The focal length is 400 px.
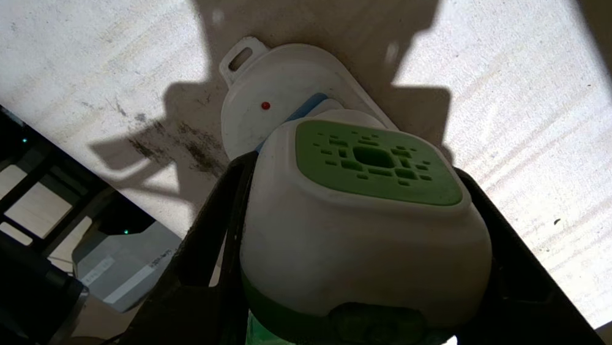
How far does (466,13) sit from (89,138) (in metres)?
0.162

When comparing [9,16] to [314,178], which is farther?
[9,16]

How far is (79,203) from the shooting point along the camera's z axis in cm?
74.1

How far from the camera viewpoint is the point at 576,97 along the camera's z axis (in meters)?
0.169

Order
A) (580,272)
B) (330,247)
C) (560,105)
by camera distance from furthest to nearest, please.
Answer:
(580,272) > (560,105) > (330,247)

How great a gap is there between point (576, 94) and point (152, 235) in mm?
809

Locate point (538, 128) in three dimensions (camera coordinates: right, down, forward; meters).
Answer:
(0.105, -0.020, 0.175)

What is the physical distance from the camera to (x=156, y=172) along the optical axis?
0.179 meters

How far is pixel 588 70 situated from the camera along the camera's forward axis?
0.164 m

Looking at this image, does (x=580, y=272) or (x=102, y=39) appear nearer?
(x=102, y=39)

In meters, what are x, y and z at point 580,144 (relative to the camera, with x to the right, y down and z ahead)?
(0.127, -0.013, 0.180)

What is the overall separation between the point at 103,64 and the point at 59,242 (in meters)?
0.684

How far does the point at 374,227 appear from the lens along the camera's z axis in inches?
2.95

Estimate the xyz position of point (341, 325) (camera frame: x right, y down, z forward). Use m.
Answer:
(0.007, 0.030, 0.075)

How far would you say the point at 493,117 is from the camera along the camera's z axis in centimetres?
17.1

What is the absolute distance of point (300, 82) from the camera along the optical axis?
138 mm

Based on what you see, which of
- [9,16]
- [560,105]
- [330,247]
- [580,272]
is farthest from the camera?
[580,272]

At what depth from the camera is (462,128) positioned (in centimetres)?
17.4

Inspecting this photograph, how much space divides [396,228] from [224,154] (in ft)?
0.374

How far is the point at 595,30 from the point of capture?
0.514 ft

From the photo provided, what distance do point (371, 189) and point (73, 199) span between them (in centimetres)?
82.2

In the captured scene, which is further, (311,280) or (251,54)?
(251,54)

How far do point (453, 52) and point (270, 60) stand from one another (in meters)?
0.074
